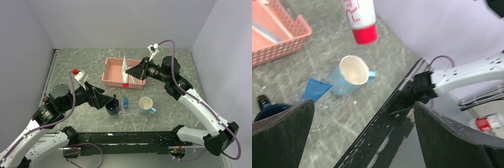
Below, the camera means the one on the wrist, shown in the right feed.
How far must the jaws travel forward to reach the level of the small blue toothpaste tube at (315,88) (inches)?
5.0 inches more.
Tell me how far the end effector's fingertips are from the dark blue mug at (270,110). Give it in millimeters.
259 millimeters.
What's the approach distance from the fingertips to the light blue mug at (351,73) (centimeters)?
About 25.1 centimeters along the axis.
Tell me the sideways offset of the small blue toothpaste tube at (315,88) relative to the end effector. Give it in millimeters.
Looks like 104 millimeters left.
